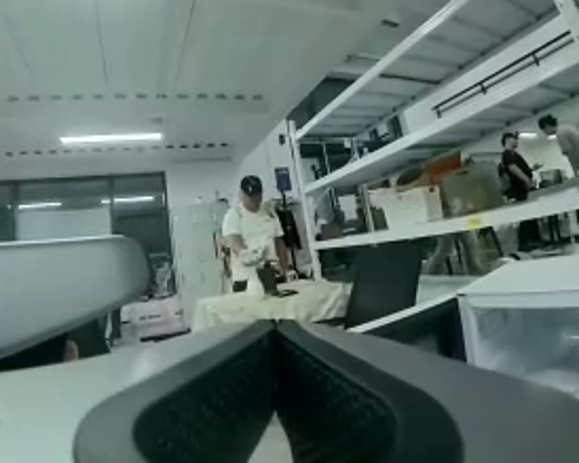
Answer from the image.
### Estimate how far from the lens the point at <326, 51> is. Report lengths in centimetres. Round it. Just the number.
263

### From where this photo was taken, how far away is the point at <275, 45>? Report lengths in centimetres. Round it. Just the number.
267

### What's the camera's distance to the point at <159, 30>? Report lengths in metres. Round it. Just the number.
2.13

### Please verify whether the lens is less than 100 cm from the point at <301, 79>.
no

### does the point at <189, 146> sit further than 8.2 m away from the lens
no

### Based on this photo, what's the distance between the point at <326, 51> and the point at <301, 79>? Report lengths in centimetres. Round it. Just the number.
53

